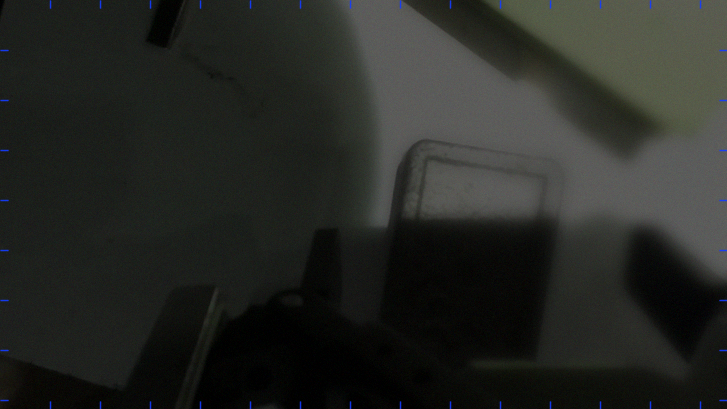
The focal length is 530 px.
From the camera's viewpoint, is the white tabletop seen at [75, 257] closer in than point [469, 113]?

No

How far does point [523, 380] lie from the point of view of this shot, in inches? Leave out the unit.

3.6

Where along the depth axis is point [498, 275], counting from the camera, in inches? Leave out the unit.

7.1

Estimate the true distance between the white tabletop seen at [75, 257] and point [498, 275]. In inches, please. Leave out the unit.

6.5

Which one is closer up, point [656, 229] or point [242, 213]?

point [656, 229]

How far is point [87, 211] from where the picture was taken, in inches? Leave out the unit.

8.5

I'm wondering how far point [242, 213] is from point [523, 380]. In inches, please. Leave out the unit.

5.4

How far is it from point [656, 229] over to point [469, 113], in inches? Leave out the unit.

2.9

